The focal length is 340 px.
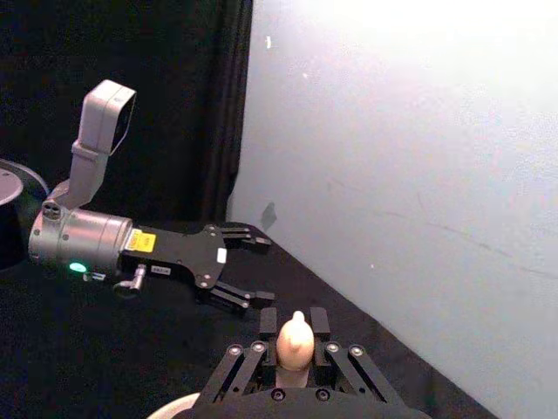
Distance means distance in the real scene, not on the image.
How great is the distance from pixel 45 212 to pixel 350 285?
46.1 cm

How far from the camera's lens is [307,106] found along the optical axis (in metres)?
0.703

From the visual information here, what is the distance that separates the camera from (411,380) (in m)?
0.412

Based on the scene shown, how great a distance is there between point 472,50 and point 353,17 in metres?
0.248

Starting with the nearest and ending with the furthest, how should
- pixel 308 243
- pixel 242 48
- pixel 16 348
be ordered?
pixel 16 348
pixel 308 243
pixel 242 48

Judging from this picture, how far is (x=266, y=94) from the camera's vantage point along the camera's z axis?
844 millimetres

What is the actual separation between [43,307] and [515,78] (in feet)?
2.079

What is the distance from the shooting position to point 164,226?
0.777 m

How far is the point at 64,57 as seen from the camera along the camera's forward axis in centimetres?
75.7

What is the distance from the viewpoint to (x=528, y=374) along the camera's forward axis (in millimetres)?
363

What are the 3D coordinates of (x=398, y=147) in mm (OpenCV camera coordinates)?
(180, -92, 510)

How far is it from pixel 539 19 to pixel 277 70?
0.536 metres

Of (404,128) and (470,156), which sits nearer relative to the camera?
(470,156)

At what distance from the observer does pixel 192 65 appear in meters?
0.898

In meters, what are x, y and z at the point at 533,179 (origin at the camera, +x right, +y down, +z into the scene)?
(0.272, -0.032, 0.361)

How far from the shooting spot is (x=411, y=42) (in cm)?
48.9

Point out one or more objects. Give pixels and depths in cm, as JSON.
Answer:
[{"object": "stirring spoon", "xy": [295, 342], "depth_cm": 13.8}]

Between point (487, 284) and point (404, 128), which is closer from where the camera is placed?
point (487, 284)
